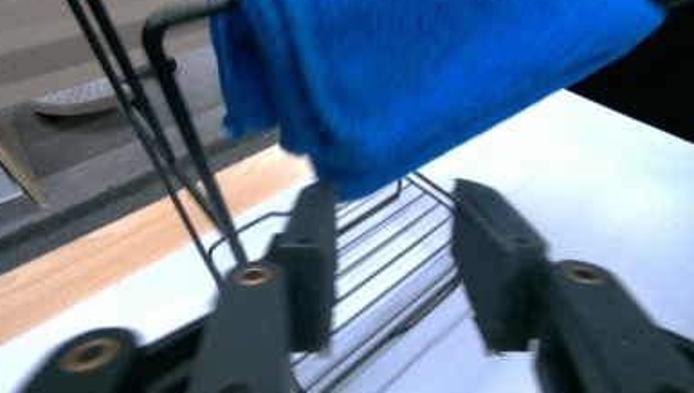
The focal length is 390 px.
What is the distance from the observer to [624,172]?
0.43 m

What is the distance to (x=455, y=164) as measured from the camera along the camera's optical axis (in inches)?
17.63

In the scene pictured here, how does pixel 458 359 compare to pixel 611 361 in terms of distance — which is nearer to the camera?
pixel 611 361

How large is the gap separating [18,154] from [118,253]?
1267 millimetres

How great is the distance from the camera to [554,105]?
1.750 feet

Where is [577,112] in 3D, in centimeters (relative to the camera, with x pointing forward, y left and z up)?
(52.0, -31.4, 11.4)

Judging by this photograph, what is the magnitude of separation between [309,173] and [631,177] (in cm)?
36.3

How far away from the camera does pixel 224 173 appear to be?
1.529 ft

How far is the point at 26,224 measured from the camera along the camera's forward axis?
1.20 m

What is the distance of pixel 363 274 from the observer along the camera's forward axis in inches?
13.63

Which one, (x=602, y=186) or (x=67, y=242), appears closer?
(x=602, y=186)

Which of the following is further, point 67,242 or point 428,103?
point 67,242

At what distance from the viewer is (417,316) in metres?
0.32

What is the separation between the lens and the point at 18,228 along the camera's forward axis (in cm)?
119.3

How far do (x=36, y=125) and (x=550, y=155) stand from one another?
6.077ft

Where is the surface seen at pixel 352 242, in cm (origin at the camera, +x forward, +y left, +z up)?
(37.2, -0.5, -4.3)

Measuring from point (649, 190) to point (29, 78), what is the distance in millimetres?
1405
